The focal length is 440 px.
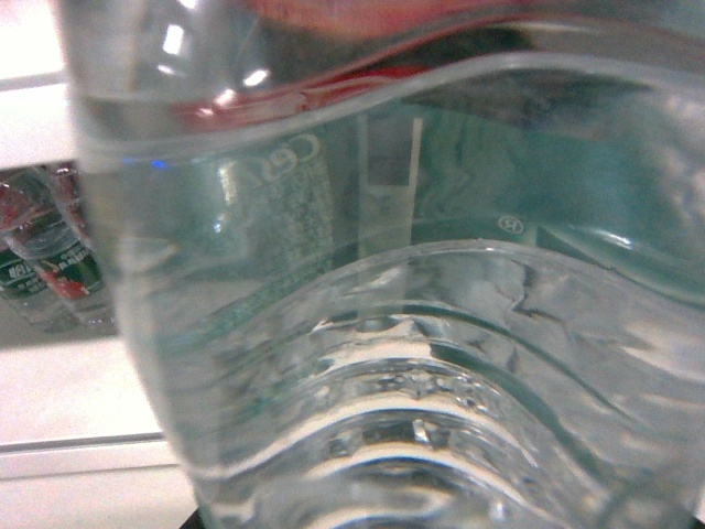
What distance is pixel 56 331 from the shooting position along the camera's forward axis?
454 mm

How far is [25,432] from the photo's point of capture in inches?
14.94

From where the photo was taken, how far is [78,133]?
0.517 feet

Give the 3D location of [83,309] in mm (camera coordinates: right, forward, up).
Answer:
(-263, 413, -33)

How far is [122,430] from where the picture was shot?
36.8 centimetres

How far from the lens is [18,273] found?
398mm

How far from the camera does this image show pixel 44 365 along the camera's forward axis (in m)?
0.429

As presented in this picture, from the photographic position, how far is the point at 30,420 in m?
0.387

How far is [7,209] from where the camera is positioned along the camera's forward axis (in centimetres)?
33.9

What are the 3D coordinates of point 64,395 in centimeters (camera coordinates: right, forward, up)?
(-27.4, 40.2, -11.1)

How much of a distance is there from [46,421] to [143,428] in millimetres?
95

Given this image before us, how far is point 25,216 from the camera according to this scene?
0.345 meters

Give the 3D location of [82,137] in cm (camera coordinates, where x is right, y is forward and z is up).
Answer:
(-9.9, 15.5, 4.9)

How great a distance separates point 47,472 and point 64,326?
0.470 ft

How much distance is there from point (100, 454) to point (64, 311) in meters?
0.159
